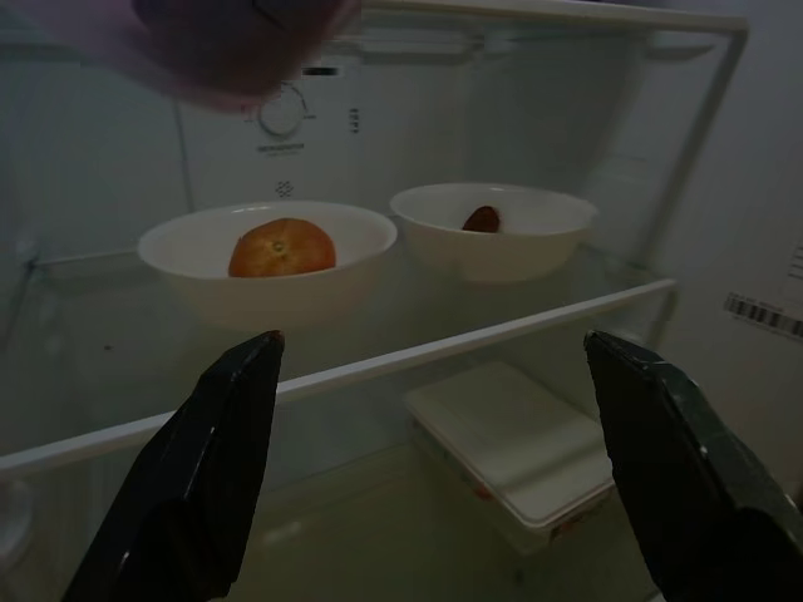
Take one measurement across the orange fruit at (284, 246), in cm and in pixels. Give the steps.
Actual size ~ 5.5 cm
Edges: (234, 251), (333, 242)
Size in pixels = sqrt((333 - 234)**2 + (251 - 242)**2) = 99 px
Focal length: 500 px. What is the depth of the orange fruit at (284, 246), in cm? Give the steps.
Depth = focal length * actual size / size in pixels = 500 * 5.5 / 99 = 27.8 cm
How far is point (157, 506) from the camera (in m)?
0.063
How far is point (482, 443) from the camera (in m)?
0.476
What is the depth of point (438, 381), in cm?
55.4
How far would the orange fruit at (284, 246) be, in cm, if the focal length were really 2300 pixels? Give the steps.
Depth = focal length * actual size / size in pixels = 2300 * 5.5 / 99 = 127.8 cm
